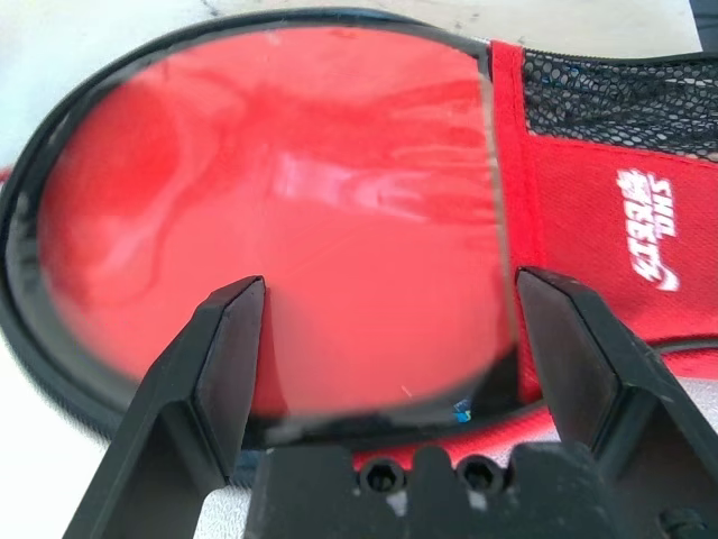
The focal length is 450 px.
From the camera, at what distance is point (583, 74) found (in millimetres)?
161

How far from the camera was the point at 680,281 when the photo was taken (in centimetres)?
12.9

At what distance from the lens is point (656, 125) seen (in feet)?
0.496

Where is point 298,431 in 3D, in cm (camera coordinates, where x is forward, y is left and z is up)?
(11.3, 1.5, -4.1)

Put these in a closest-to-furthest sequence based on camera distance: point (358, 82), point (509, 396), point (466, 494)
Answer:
1. point (466, 494)
2. point (509, 396)
3. point (358, 82)

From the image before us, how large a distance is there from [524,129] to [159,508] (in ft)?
0.487

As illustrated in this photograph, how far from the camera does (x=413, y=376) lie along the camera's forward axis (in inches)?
4.68

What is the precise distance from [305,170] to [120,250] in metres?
0.063

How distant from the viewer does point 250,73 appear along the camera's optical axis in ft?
0.548

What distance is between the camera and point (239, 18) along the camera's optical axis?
0.589 ft

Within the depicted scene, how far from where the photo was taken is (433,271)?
0.132m

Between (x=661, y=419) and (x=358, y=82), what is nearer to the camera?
(x=661, y=419)

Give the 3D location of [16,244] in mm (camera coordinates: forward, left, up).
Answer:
(137, 106, 8)

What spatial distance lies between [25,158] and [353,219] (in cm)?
11.4

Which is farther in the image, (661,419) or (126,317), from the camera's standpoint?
(126,317)

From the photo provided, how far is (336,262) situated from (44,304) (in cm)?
8.6

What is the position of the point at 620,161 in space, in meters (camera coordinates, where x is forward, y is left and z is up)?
(0.142, -0.085, 0.035)

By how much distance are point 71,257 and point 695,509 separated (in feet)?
0.522

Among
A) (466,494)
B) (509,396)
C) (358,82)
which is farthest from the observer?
(358,82)

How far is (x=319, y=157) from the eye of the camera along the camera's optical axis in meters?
0.151

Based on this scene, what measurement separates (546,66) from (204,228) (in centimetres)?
13.5

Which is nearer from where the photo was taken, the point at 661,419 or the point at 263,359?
the point at 661,419

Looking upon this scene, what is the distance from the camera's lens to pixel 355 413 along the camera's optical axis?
0.377ft
